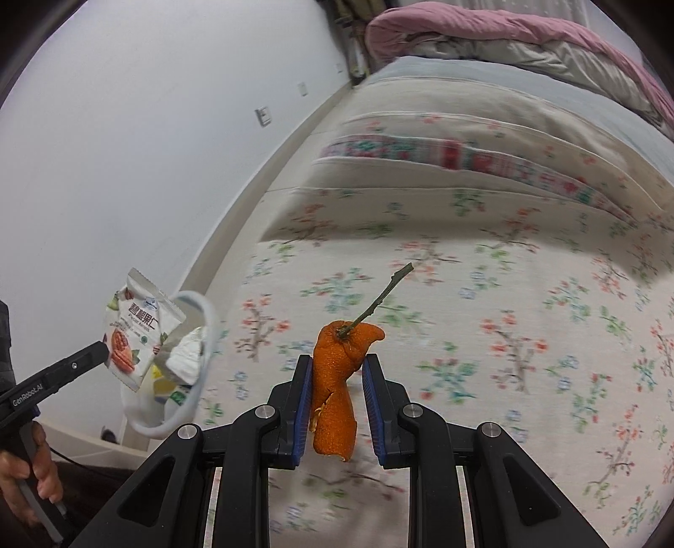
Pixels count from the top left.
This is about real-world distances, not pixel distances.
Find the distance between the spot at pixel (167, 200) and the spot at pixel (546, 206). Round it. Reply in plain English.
The segment joining the spot at pixel (167, 200) and the spot at pixel (546, 206) has a length of 80 cm.
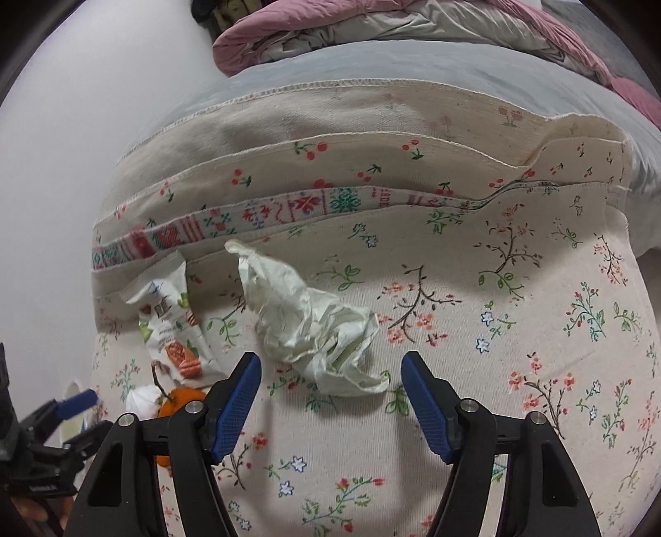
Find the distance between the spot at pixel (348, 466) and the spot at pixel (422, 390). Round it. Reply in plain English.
The segment joining the spot at pixel (348, 466) and the spot at pixel (422, 390) has a length of 7 cm.
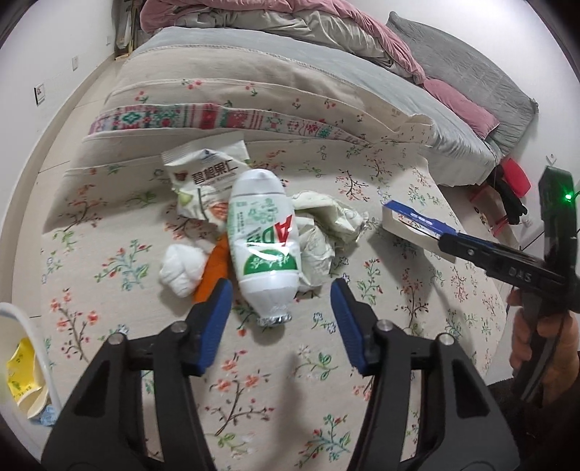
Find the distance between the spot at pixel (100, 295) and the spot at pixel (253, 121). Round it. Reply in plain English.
The segment joining the spot at pixel (100, 295) and the spot at pixel (253, 121) has a length of 20 cm.
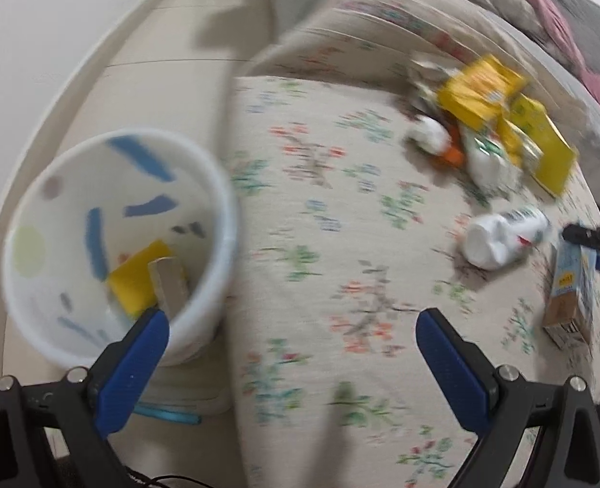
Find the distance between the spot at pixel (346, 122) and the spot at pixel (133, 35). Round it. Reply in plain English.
The segment joining the spot at pixel (346, 122) and the spot at pixel (133, 35) has a length of 112 cm.
